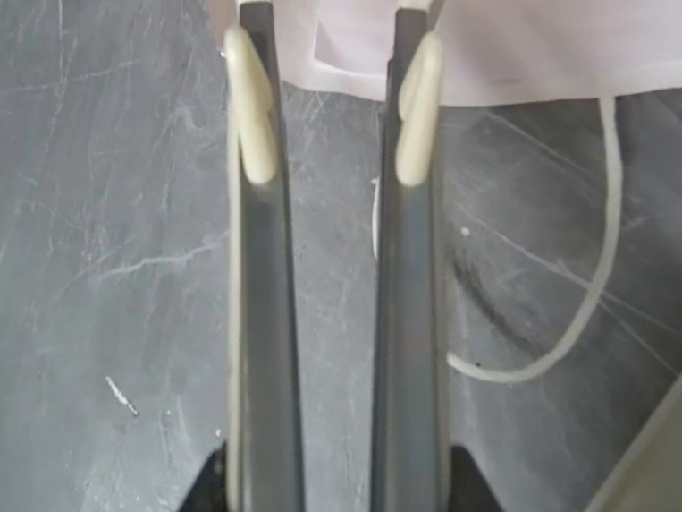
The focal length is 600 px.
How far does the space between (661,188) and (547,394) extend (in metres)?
0.083

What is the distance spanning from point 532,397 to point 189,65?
19.3cm

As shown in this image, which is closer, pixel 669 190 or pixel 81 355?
pixel 669 190

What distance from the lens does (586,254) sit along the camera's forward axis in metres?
0.225

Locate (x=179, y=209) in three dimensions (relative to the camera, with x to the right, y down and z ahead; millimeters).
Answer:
(-68, -20, 256)

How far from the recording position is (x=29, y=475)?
9.57 inches

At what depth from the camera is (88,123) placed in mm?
272

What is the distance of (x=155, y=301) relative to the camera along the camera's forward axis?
249 mm

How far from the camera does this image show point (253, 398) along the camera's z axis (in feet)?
0.274

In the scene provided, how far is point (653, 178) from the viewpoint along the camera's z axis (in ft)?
0.741

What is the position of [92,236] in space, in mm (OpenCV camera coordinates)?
(-106, -10, 260)

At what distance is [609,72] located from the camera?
23.4 centimetres

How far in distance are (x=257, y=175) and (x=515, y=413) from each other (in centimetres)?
16.0

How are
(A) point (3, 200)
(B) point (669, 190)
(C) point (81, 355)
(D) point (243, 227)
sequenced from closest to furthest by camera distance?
(D) point (243, 227), (B) point (669, 190), (C) point (81, 355), (A) point (3, 200)

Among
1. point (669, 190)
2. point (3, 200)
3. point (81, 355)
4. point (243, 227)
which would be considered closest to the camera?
point (243, 227)

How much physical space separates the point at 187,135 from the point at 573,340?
173 millimetres

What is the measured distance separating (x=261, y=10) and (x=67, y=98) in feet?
0.709

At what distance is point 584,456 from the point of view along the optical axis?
0.213 meters

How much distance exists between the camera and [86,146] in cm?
27.0

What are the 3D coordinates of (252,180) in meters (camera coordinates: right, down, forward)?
(-0.013, -0.011, 0.089)

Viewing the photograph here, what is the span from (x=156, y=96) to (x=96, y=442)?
0.448 feet

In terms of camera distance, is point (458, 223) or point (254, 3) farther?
point (458, 223)
